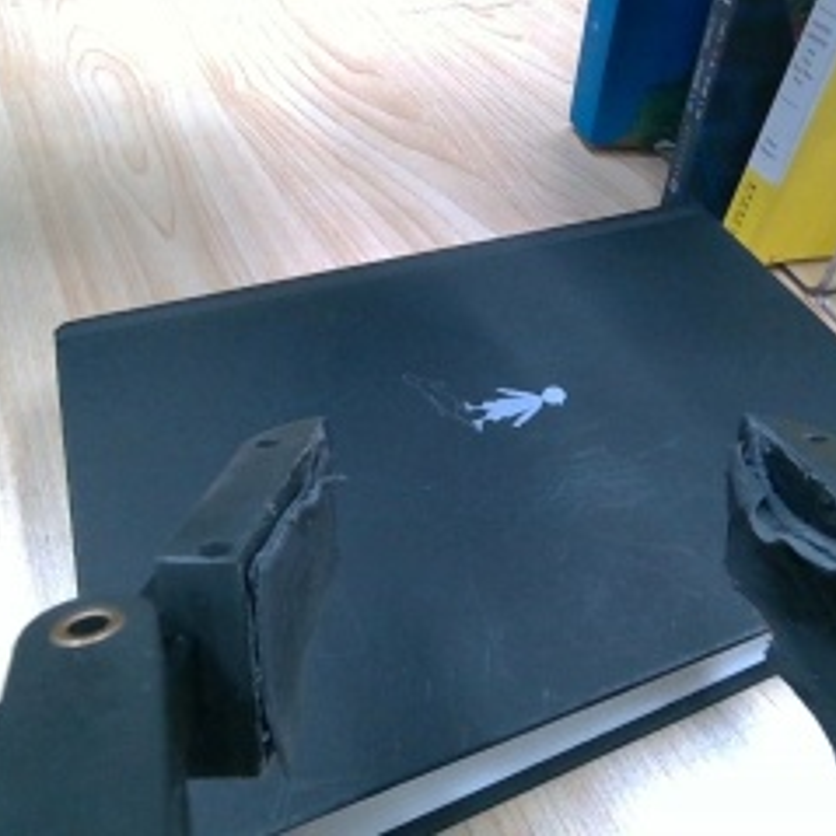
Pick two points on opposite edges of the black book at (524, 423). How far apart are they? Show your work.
Actual size ≈ 14.7 cm
Endpoints: (489, 244), (589, 752)
Size in pixels = √((589 - 489)² + (752 - 244)²) = 518 px
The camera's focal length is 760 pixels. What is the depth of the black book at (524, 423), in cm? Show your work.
Distance from the camera = focal length × actual size / size in pixels = 760 × 14.7 / 518 = 21.6 cm
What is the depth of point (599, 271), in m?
0.235
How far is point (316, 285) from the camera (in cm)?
22.3
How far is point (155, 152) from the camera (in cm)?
33.0
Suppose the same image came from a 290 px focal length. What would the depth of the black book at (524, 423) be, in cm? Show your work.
Distance from the camera = focal length × actual size / size in pixels = 290 × 14.7 / 518 = 8.2 cm
